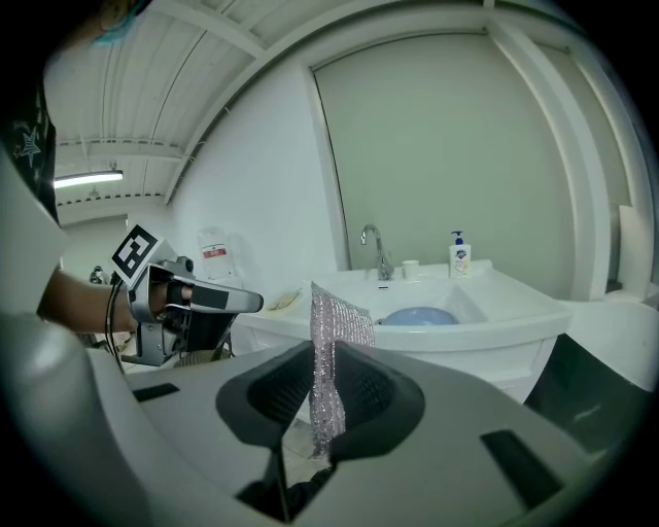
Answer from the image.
Please tell me the depth of point (211, 273) as seen from the camera. Use millimetres.
=> 1178 millimetres
Point (461, 258) vs the scrubber at (331, 328): is the first one farther from the camera?
=> yes
Please give distance of the scrubber at (331, 328) from point (218, 293). Use millimetres.
=> 124 millimetres
Depth to point (253, 203), please. Use millimetres.
=> 1107 millimetres
